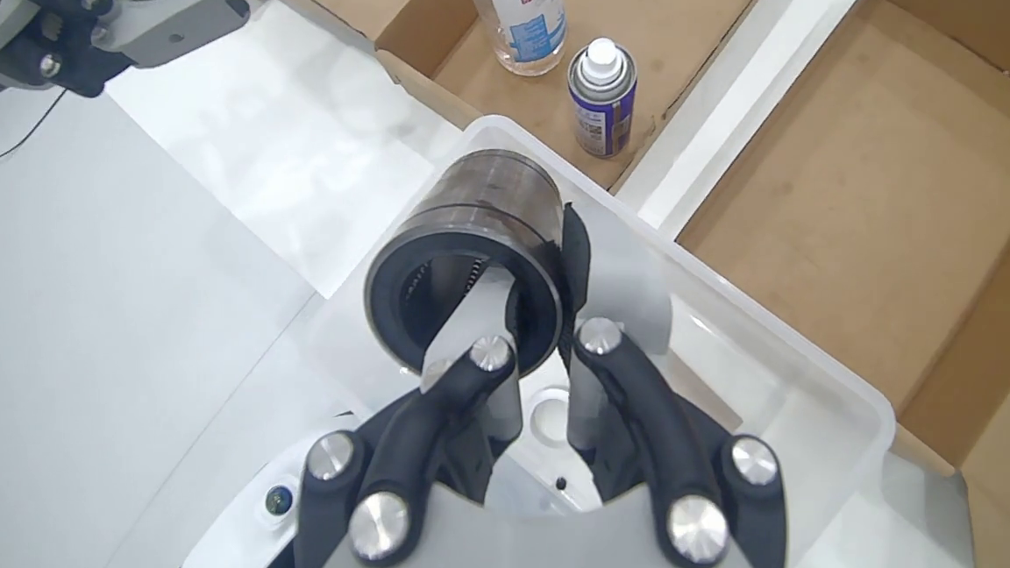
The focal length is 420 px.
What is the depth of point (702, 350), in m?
0.32
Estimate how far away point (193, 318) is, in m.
1.15
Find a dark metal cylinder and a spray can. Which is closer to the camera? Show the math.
Dark metal cylinder: pixel (494, 209), depth ≈ 10.8 cm
Spray can: pixel (603, 70), depth ≈ 24.8 cm
Comparison: 10.8 < 24.8
Closer: dark metal cylinder
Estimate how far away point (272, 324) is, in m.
1.12
